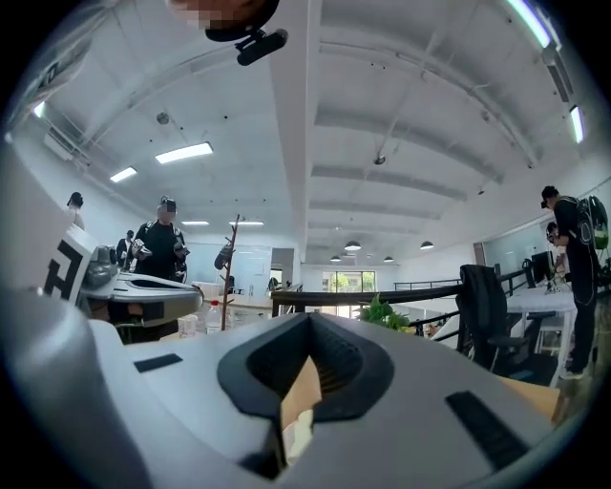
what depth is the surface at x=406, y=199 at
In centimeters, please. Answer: I'd estimate 408.7 centimeters.
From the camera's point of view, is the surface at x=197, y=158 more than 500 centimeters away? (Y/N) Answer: N
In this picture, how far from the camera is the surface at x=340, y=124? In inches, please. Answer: Around 77.9 inches.
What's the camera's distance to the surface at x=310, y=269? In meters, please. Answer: The camera is 6.805 meters from the surface at x=310, y=269.
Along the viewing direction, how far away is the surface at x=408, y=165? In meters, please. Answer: 2.864 meters.
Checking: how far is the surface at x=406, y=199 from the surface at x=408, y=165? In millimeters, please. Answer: Roughly 1505 millimeters.
